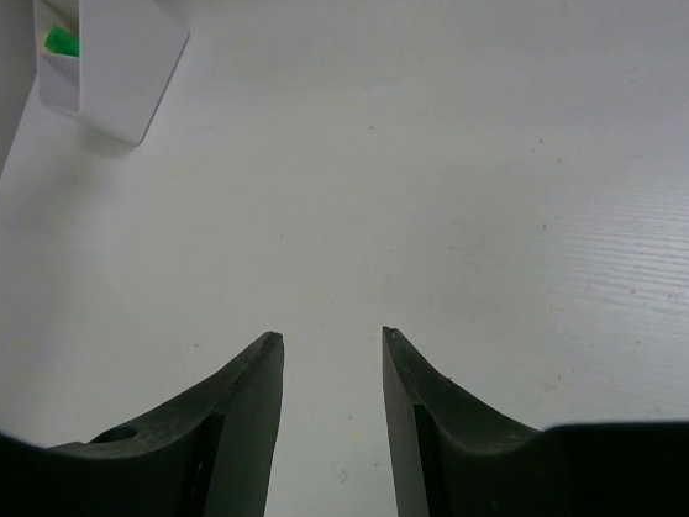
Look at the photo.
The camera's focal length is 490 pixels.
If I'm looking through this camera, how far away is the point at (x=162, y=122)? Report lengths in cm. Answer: 53.0 cm
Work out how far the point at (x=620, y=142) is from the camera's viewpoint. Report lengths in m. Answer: 0.294 m
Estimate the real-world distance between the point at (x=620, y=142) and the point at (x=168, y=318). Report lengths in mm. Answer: 384 mm
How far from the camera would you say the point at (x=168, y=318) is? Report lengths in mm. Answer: 448 mm
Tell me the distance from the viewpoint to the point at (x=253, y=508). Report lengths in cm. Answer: 9.8 cm
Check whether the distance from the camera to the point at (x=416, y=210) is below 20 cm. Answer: No
